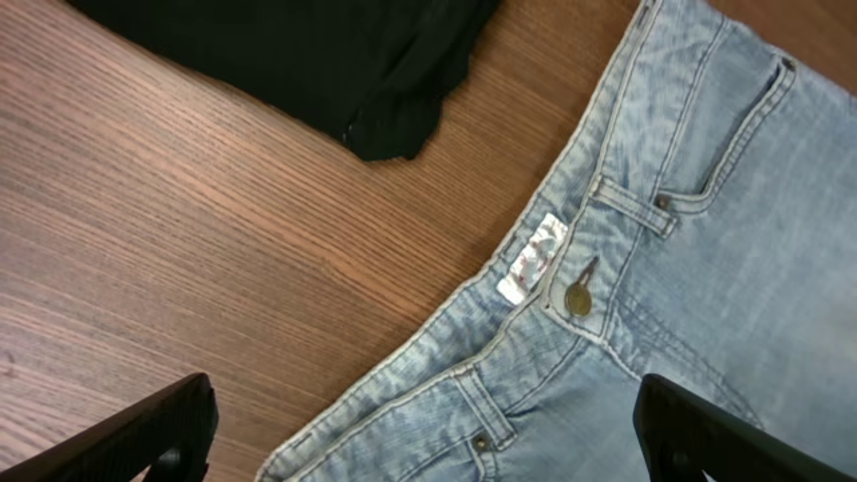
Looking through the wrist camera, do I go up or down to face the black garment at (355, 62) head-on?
up

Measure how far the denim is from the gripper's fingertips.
23.3cm

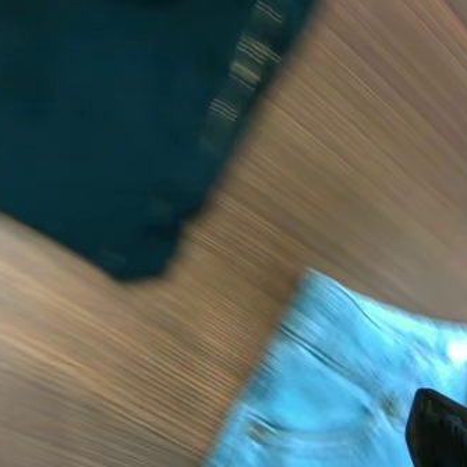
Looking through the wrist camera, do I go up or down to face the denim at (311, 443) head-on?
down

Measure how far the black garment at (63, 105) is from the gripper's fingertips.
14.3cm

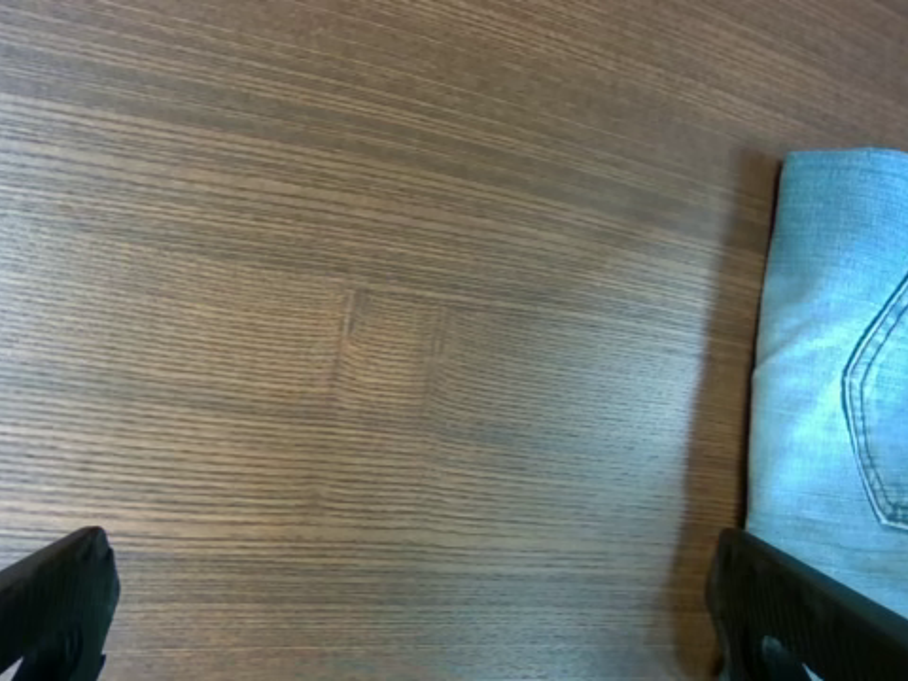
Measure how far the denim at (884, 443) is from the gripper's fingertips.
30.0cm

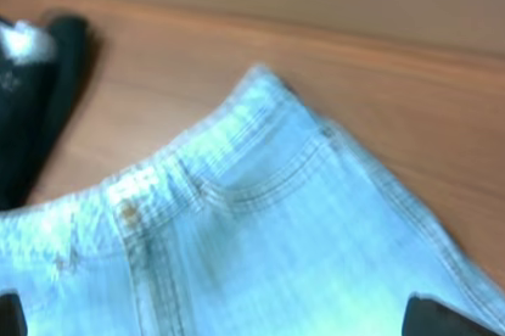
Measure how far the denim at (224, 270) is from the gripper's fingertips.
22.1cm

